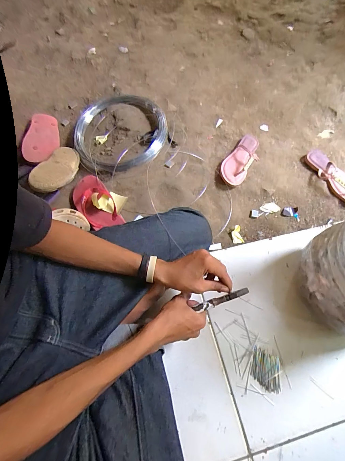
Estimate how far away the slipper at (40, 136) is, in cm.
92.9
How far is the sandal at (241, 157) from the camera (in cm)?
85.4
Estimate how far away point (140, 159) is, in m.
0.89
